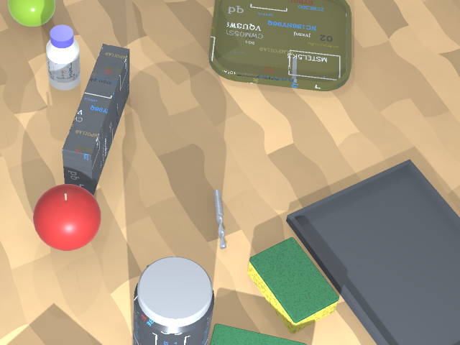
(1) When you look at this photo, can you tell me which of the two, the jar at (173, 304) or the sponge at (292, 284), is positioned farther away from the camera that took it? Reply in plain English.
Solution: Seen from the camera, of the jar at (173, 304) and the sponge at (292, 284) the further one is the sponge.
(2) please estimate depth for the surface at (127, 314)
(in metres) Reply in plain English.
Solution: The surface at (127, 314) is at a depth of 1.121 meters.
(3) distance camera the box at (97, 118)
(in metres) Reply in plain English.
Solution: As far as I can tell, the box at (97, 118) is 1.180 meters from the camera.
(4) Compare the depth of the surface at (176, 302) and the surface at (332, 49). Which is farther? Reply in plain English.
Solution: Of the surface at (176, 302) and the surface at (332, 49), the one with the larger depth is the surface at (332, 49).
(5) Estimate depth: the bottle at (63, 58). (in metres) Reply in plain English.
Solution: As far as I can tell, the bottle at (63, 58) is 1.268 meters from the camera.
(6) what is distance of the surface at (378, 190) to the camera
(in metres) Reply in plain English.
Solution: Relative to the camera, the surface at (378, 190) sits at a depth of 1.258 meters.
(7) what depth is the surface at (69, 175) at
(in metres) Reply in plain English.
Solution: The surface at (69, 175) appears at a camera distance of 1.185 meters.
